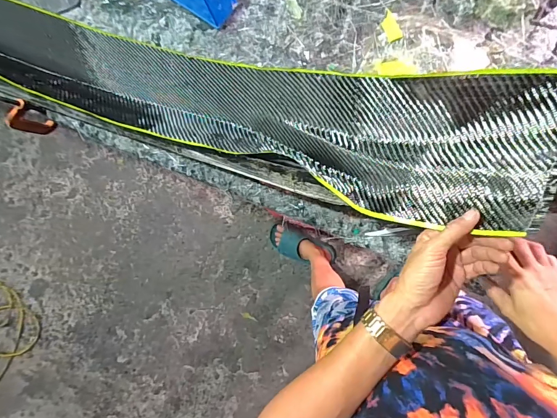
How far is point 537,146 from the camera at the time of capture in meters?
0.348

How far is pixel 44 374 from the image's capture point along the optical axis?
1.750m

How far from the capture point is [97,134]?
2.254 ft

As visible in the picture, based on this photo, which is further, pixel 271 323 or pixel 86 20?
pixel 271 323

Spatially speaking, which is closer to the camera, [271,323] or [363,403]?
[363,403]

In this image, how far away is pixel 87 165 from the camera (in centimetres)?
154.3

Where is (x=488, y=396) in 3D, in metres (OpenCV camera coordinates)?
(0.188, 0.168, 0.302)

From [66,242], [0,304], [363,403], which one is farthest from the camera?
[0,304]

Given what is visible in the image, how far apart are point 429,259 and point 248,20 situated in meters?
0.507

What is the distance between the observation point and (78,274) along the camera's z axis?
1.648 meters

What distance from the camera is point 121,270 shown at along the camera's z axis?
61.41 inches

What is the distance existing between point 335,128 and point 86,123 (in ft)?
1.518

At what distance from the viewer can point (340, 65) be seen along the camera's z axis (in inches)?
23.16

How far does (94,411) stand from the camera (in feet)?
5.434

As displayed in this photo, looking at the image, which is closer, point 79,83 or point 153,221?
point 79,83

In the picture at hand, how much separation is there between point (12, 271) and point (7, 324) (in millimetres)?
266

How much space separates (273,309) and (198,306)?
12.67 inches

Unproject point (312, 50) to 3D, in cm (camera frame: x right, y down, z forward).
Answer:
(5.9, -26.6, 60.0)

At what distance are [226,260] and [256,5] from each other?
102.6 cm

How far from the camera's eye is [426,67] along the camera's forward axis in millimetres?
440

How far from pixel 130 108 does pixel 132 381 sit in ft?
4.564

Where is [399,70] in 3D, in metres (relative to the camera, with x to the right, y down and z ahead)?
(0.157, -0.178, 0.448)

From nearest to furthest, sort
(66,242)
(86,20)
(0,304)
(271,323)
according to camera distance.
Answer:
1. (86,20)
2. (271,323)
3. (66,242)
4. (0,304)
